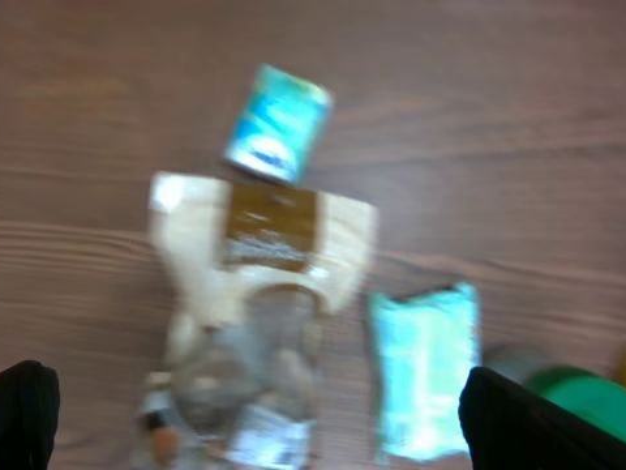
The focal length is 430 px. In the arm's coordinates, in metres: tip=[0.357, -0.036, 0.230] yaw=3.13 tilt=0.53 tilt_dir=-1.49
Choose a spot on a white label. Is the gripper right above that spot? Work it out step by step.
White label: pixel (270, 441)
Spot straight below the gripper: (268, 304)
Offset right in the picture ≈ 0.003 m
Offset up in the picture ≈ -0.093 m
Picture right, in the arm's axes = (cos(yaw), sin(yaw)) = (cos(3.13), sin(3.13)) = (-1.000, 0.012)
Picture up, in the arm's axes = (-sin(yaw), cos(yaw)) = (-0.012, -1.000)
Move = offset right × picture right + offset up × picture up = 0.003 × (-1.000, 0.012) + (-0.093) × (-0.012, -1.000) = (-0.002, 0.093) m
Target = tip + move = (0.357, -0.036) + (-0.002, 0.093) = (0.355, 0.057) m
Length of the move = √((-0.002)² + 0.093²) = 0.093 m
Lined up (within 0.02 m)? 0.093 ≥ 0.02, so no
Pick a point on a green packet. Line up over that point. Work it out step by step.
Green packet: pixel (290, 103)
Spot straight below the gripper: (268, 304)
Offset right in the picture ≈ 0.014 m
Offset up in the picture ≈ 0.142 m
Picture right, in the arm's axes = (cos(yaw), sin(yaw)) = (cos(3.13), sin(3.13)) = (-1.000, 0.012)
Picture up, in the arm's axes = (-sin(yaw), cos(yaw)) = (-0.012, -1.000)
Move = offset right × picture right + offset up × picture up = 0.014 × (-1.000, 0.012) + 0.142 × (-0.012, -1.000) = (-0.016, -0.142) m
Target = tip + move = (0.357, -0.036) + (-0.016, -0.142) = (0.341, -0.178) m
Length of the move = √((-0.016)² + (-0.142)²) = 0.143 m
Lined up already (within 0.02 m)? 0.143 ≥ 0.02, so no
